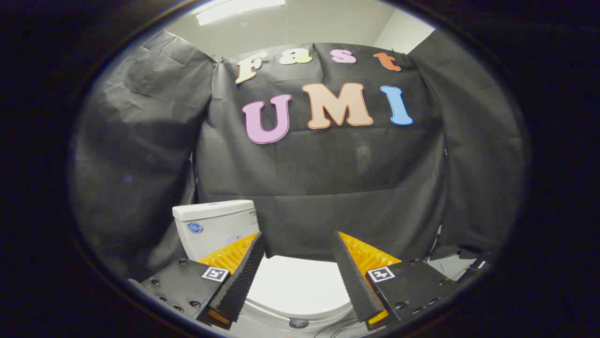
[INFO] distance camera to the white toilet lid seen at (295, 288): 350 millimetres
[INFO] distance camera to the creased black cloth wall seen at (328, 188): 761 millimetres
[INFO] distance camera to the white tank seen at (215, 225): 453 millimetres
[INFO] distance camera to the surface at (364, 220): 724 millimetres
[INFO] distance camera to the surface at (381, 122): 708 millimetres
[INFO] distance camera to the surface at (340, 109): 727 millimetres
